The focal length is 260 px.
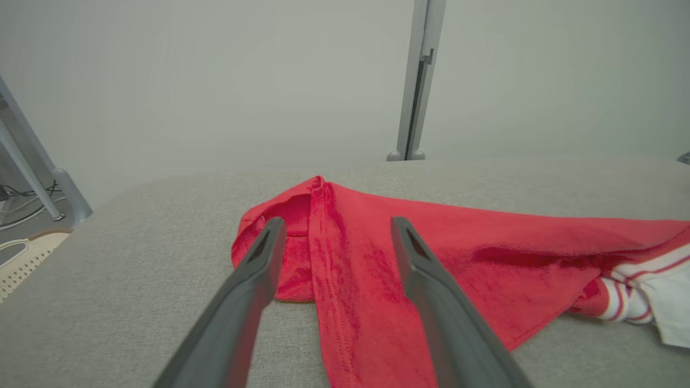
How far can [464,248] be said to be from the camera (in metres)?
0.20

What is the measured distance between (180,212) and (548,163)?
1.892 ft

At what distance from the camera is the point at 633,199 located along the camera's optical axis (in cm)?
34.3

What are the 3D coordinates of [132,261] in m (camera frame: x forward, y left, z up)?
(0.264, 0.219, -0.057)

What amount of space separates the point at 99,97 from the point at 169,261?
640 mm

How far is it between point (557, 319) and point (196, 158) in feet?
2.71

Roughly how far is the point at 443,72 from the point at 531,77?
0.807 feet

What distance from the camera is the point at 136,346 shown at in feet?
0.63

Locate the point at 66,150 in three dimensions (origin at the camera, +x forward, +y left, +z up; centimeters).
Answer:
(68.3, 76.3, 15.2)

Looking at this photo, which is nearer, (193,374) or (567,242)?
(193,374)

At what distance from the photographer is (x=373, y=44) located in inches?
24.16

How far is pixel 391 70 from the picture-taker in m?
0.65

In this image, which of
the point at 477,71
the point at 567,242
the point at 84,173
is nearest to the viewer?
the point at 567,242

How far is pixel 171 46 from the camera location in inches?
22.67

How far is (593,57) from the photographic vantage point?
2.165ft

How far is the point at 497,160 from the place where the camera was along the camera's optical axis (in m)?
0.45

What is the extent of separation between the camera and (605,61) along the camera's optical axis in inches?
26.26

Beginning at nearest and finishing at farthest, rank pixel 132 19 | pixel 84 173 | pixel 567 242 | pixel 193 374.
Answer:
pixel 193 374, pixel 567 242, pixel 132 19, pixel 84 173

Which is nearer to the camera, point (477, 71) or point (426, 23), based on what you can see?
point (426, 23)

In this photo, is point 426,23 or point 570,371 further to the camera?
point 426,23

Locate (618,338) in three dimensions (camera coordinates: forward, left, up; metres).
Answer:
(0.190, -0.210, -0.103)

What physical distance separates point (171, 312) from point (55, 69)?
75.9 centimetres

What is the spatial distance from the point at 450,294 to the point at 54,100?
96.3 cm
